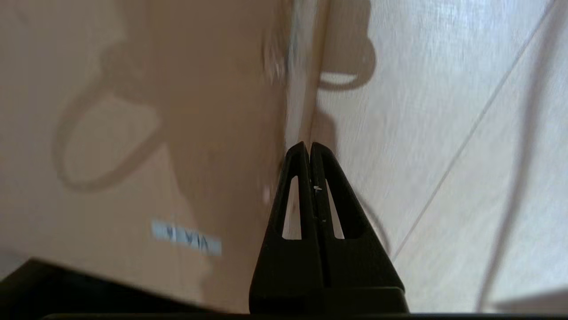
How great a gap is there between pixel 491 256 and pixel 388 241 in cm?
10.8

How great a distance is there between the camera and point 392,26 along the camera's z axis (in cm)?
20.0

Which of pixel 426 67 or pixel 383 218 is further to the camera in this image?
pixel 383 218

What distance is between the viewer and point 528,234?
0.28 m

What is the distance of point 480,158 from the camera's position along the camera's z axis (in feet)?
0.80

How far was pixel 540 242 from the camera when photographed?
0.920 feet

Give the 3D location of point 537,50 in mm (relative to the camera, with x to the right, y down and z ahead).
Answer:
(167, -74, 187)

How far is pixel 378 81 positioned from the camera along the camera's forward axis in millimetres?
227

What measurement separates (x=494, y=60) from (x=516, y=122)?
0.06 meters

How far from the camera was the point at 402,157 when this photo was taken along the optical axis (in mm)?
263

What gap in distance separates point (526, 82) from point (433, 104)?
60 millimetres

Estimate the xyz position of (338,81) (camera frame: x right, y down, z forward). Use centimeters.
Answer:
(4.4, -6.6, 23.5)

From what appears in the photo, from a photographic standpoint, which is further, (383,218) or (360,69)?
(383,218)

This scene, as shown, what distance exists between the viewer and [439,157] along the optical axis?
25.3 centimetres

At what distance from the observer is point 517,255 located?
297 mm

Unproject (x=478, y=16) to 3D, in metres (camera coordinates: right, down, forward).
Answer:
(0.126, -0.094, 0.184)

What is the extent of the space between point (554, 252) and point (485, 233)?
0.07 meters

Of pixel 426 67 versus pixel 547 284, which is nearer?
pixel 426 67

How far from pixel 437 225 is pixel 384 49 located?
196mm

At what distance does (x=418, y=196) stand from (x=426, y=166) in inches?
1.49

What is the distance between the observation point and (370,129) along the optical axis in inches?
10.02
